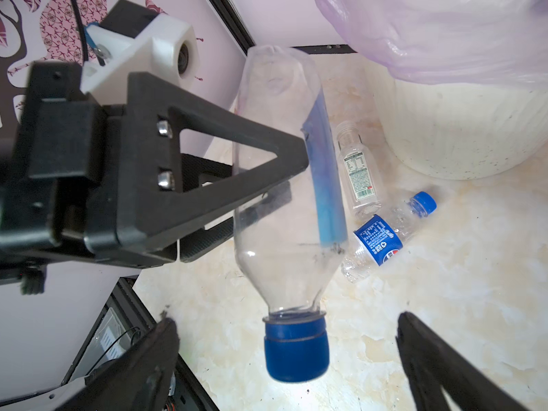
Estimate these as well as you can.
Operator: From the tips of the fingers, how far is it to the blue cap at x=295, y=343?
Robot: Estimated at 0.8 centimeters.
